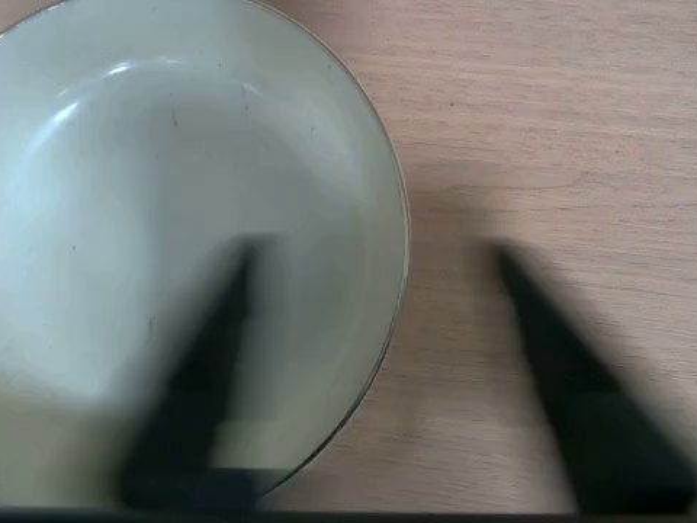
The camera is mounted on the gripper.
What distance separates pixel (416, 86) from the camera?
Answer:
5.9 inches
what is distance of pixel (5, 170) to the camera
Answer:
5.8 inches
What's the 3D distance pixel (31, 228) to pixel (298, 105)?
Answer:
3.7 inches
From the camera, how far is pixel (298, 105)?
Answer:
5.4 inches
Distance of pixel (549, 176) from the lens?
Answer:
5.5 inches
